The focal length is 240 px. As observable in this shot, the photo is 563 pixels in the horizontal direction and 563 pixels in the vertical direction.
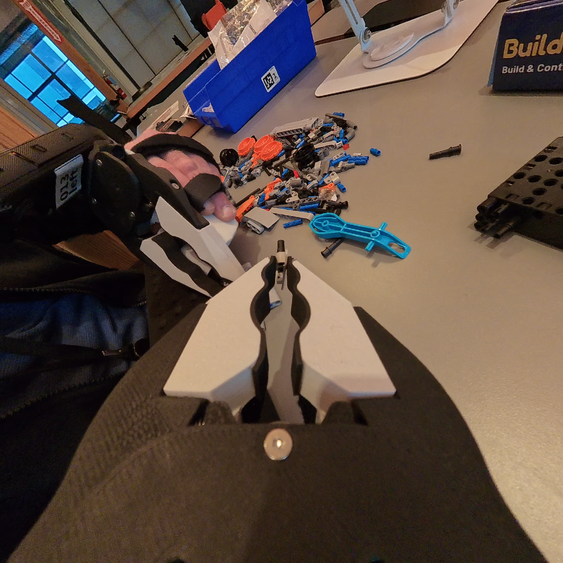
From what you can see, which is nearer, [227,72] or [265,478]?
[265,478]

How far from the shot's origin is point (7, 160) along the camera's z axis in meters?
0.143

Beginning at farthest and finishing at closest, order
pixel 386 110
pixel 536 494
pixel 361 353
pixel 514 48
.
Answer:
pixel 386 110, pixel 514 48, pixel 536 494, pixel 361 353

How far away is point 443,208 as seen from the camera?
19.2 cm

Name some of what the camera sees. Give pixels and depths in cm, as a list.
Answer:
- blue bin [252, 76]: 50.2 cm
- dark printed box [530, 45]: 18.5 cm
- loose black pin [327, 252]: 22.2 cm
- black perforated block [530, 201]: 14.2 cm
- grey table [426, 304]: 16.1 cm

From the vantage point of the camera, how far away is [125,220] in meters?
0.208

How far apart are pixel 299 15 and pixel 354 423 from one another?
28.46 inches

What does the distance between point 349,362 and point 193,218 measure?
0.165 m

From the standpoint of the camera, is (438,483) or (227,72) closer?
(438,483)

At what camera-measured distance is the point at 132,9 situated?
4.833 m

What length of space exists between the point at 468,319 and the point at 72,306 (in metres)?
0.368

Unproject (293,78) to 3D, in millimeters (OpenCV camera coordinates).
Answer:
(28, -476, 552)

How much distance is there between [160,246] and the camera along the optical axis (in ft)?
0.698

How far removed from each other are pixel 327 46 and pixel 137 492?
78.2cm

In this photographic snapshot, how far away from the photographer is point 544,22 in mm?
172

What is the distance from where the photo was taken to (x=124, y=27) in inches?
192.74

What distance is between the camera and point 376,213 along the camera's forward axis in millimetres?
224

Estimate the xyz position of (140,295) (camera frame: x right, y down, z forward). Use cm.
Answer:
(-20.7, 2.1, 34.6)
